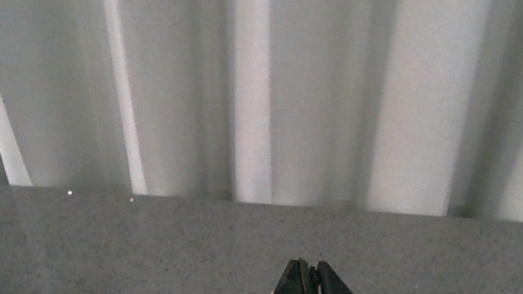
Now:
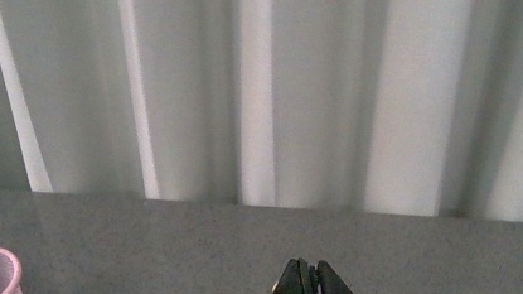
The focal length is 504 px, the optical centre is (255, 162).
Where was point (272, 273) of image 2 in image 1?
[268, 279]
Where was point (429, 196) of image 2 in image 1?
[437, 194]
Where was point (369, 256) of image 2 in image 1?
[373, 261]
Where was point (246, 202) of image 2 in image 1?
[240, 199]
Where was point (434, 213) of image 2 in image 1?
[442, 213]
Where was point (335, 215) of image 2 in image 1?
[336, 214]
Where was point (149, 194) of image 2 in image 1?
[136, 189]
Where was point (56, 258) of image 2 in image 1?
[32, 261]
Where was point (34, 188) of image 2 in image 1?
[12, 181]
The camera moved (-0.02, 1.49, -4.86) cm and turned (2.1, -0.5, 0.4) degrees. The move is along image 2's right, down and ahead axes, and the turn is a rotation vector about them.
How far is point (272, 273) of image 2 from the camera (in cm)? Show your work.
Same point in image 1: (268, 279)
Lens distortion: small
Corrected for the turn = (268, 279) rotated by (-2.1, 0.5, -0.4) degrees = (273, 299)
Parallax in y = 299 - 273 = 26 px
Pixels from centre = 299 - 162 = 137 px
Depth = (focal length * move down - pixels from centre * move ahead) / parallax = (504 * 1.49 - 137 * (-4.86)) / 26 = (750.96 - (-665.82)) / 26 = 1416.78 / 26 = 54.5 cm
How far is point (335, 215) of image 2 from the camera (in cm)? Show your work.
Same point in image 1: (336, 214)
Lens distortion: small
Corrected for the turn = (336, 214) rotated by (-2.1, 0.5, -0.4) degrees = (341, 232)
Parallax in y = 232 - 215 = 17 px
Pixels from centre = 232 - 162 = 70 px
Depth = (focal length * move down - pixels from centre * move ahead) / parallax = (504 * 1.49 - 70 * (-4.86)) / 17 = (750.96 - (-340.2)) / 17 = 1091.16 / 17 = 64.2 cm
